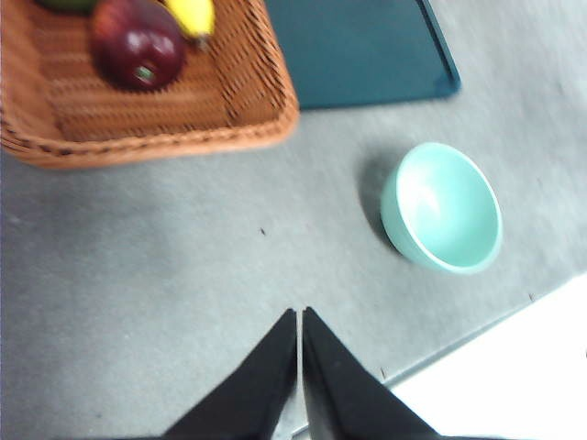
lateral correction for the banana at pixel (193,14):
Left
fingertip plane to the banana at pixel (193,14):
25.0 cm
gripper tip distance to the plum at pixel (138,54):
23.6 cm
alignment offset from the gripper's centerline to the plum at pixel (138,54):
Left by 10.9 cm; up by 7.7 cm
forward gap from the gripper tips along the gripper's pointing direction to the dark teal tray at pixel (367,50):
39.1 cm
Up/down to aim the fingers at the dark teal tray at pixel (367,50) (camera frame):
Up
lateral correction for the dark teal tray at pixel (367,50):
Right by 7.2 cm
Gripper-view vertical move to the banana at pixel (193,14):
Up
